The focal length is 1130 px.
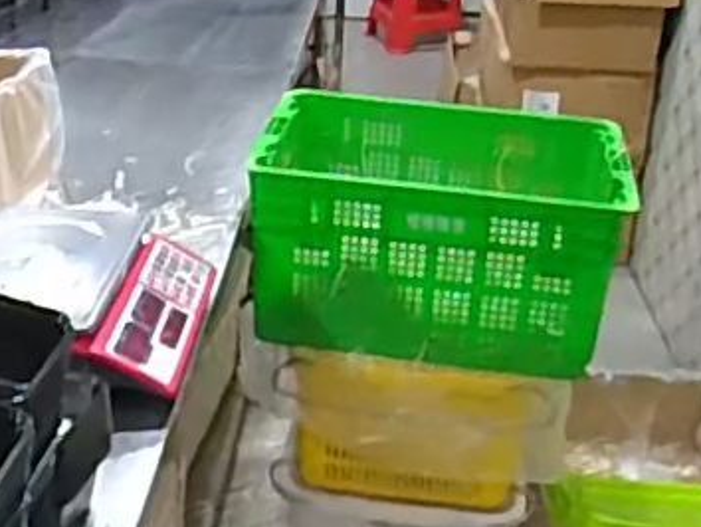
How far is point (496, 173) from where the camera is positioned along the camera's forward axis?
2164 mm

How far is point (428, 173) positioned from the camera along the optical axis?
7.159 ft

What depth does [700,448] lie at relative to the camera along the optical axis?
281.9 cm

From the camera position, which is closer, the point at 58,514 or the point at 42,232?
the point at 58,514

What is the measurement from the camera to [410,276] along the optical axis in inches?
72.44

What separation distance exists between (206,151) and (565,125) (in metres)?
0.66

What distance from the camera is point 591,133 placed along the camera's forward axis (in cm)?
204.8

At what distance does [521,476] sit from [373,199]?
2.060 ft

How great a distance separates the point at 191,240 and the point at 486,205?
0.46 m

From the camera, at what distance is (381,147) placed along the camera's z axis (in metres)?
2.16

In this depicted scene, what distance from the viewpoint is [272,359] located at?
195.5 cm

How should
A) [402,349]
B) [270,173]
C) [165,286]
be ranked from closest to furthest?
[165,286] → [270,173] → [402,349]

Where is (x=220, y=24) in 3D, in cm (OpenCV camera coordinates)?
(-33.0, -60.7, 283.2)

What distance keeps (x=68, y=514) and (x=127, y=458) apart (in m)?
0.12

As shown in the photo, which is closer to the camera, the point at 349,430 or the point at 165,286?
the point at 165,286

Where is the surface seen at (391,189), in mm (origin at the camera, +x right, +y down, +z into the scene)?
(63, -116, 1756)

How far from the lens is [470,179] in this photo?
85.70 inches

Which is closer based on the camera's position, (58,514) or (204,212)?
(58,514)

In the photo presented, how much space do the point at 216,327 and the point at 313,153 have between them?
1.308 ft

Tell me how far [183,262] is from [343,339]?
0.48m

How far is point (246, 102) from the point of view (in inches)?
89.48

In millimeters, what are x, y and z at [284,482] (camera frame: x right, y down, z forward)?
(-125, 407, 2147)

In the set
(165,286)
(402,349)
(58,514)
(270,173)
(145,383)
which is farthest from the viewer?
(402,349)
